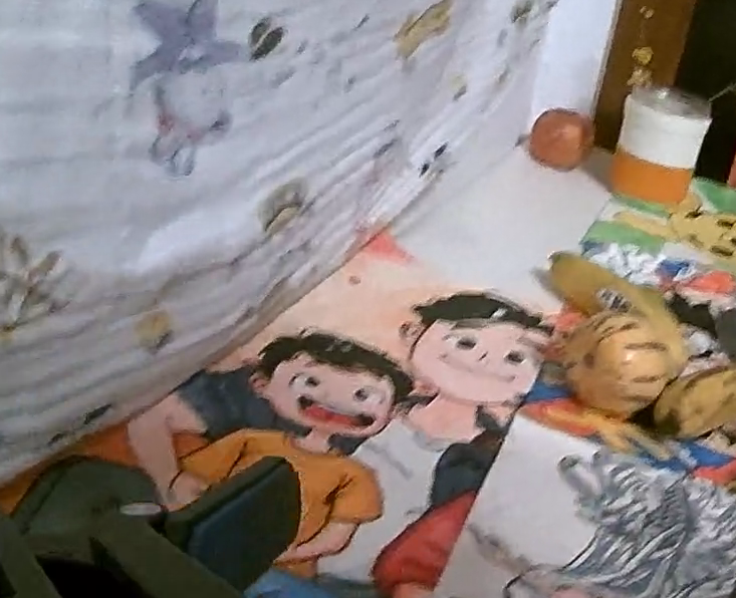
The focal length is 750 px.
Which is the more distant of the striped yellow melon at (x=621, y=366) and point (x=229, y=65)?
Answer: The striped yellow melon at (x=621, y=366)
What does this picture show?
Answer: It shows a gripper over a surface with cartoon pictures, with yellow fruit-like objects, a round reddish-brown object and a container nearby.
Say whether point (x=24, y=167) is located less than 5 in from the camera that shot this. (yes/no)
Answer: No
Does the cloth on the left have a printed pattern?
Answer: Yes, it has stars and other small motifs printed on it.
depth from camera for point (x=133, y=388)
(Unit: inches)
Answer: 10.3 in
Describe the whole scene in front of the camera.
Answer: A surface covered with colorful cartoon artwork sits beside a pale cloth printed with stars and other small motifs. Yellow fruit-like objects, a reddish-brown round object and a white and orange container rest toward the right and back. Dark gripper parts reach in from the lower left.
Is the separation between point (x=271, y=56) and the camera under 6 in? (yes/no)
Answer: No
